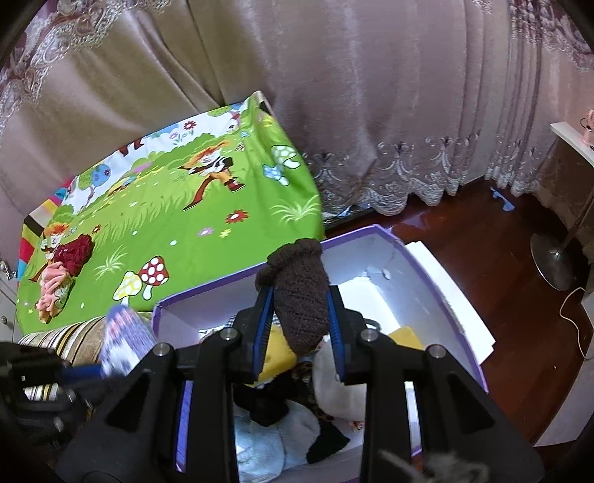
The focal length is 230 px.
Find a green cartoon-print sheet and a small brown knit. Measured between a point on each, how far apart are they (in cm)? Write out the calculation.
Green cartoon-print sheet: at (192, 203), depth ≈ 37.1 cm
Small brown knit: at (296, 272), depth ≈ 10.7 cm
Gap across the image ≈ 19.9 cm
Depth gap = 37.1 − 10.7 = 26.4 cm
Distance = √(gap across the image² + depth gap²) = √(19.9² + 26.4²) = 33.1 cm
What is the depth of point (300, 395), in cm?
21.1
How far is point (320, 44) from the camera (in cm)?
46.0
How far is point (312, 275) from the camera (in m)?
0.107
